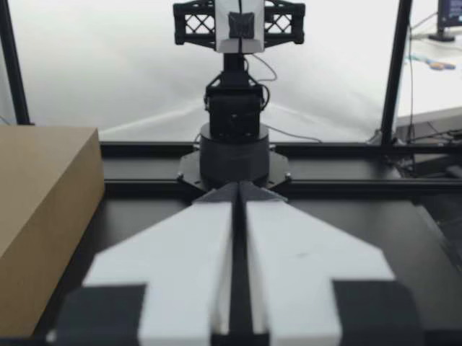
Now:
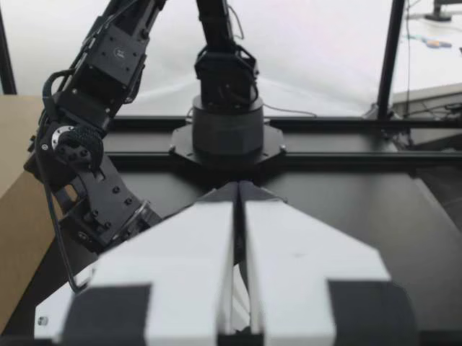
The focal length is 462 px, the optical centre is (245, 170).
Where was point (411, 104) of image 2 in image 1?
[415, 127]
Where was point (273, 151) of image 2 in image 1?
[279, 178]
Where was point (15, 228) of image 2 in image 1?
[30, 261]
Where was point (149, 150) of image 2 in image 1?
[158, 177]
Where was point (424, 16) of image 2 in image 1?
[428, 37]
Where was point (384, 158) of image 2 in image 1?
[387, 186]
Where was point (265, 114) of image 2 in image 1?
[270, 140]
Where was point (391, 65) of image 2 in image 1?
[394, 93]
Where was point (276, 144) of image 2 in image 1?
[281, 172]
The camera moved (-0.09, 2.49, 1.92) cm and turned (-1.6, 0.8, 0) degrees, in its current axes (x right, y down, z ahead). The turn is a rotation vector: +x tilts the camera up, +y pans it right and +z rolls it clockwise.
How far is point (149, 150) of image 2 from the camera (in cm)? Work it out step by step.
In image 1: (158, 177)
Lens distortion: small
With the camera's turn undone = (158, 177) rotated by (1.6, -0.8, 0) degrees = (151, 164)
Shift in y = 164 - 150 = 14 px
Pixels from centre = 164 - 170 = -6 px
Depth = (focal length * move down - pixels from centre * move ahead) / shift = (462 * 2.49 - (-6) * 1.92) / 14 = (1150.38 - (-11.52)) / 14 = 1161.9 / 14 = 83.0 cm
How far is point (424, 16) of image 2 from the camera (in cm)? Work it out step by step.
In image 1: (428, 37)
Lens distortion: small
With the camera's turn undone = (428, 37) rotated by (1.6, -0.8, 0) degrees = (422, 24)
Shift in y = 24 - 16 = 8 px, too small to triangulate
Depth by eye ≈ 184.0 cm
